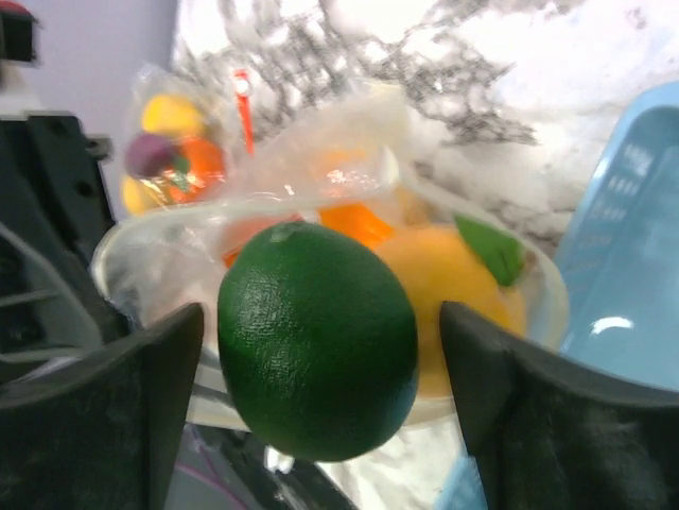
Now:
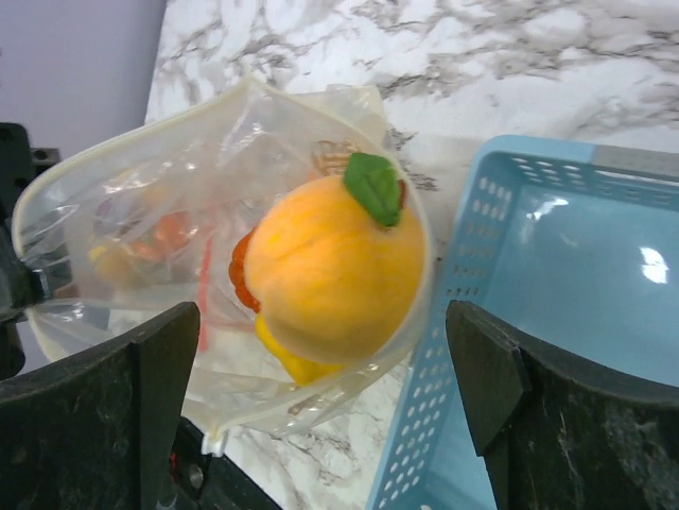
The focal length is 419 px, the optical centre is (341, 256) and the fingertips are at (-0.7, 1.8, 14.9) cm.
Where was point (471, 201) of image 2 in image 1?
[607, 179]
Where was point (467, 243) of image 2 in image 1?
[588, 233]
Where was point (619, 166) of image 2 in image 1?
out of view
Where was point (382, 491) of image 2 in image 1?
[449, 504]
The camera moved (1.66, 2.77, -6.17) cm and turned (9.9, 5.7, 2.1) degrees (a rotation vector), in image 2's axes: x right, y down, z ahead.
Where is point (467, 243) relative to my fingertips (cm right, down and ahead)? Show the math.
Same point in image 1: (588, 233)
Lens distortion: small
Without the rotation = (588, 233) rotated by (-9.9, -5.7, -2.1) degrees = (536, 297)
Parallax in x = 536 - 467 = 69 px
Pixels from centre = 536 - 341 = 195 px
Depth = (focal length · move right - pixels from centre · move ahead) / parallax = (419 · 1.66 - 195 · (-6.17)) / 69 = (695.54 - (-1203.15)) / 69 = 1898.69 / 69 = 27.5 cm
Right of the camera = (x - centre x) · depth / focal length = (467 - 341) · 27.5 / 419 = 8.3 cm
Down from the camera = (y - centre y) · depth / focal length = (243 - 256) · 27.5 / 419 = -0.9 cm
Offset = (right, down, depth) - fingertips = (8.3, -0.9, 27.5) - (-0.7, 1.8, 14.9) = (9.0, -2.7, 12.6) cm
Between the fingers? no
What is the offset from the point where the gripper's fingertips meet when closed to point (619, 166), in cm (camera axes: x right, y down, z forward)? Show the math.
Same point in image 1: out of view, so can't triangulate
Depth by eye ≈ 21.6 cm
Right of the camera ≈ 14.5 cm
Down from the camera ≈ -4.7 cm
Offset = (right, down, depth) - fingertips = (14.5, -4.7, 21.6) - (-0.7, 1.8, 14.9) = (15.2, -6.5, 6.7) cm
Between the fingers? no
